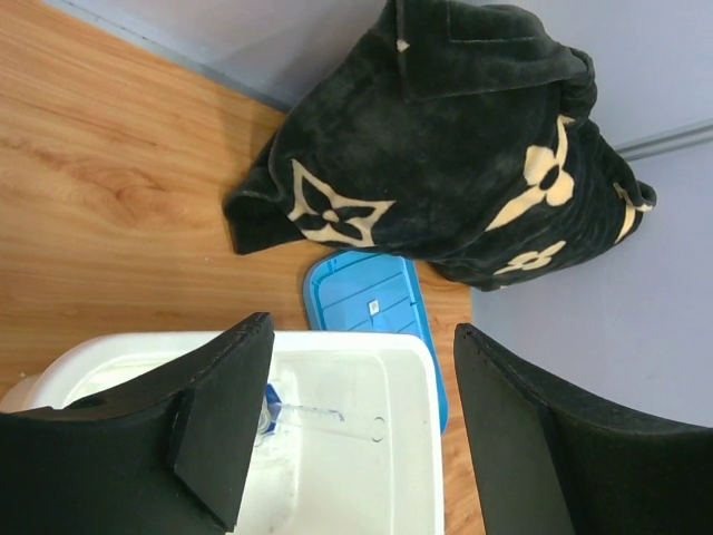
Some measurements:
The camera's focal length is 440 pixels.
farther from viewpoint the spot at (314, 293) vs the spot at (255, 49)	The spot at (314, 293)
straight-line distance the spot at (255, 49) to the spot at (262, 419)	16 inches
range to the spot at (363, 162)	18 inches
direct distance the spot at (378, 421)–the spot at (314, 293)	7 inches
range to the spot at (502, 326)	37 inches
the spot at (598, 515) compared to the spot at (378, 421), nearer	The spot at (598, 515)
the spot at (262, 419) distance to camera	18 inches
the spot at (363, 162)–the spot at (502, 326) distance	24 inches
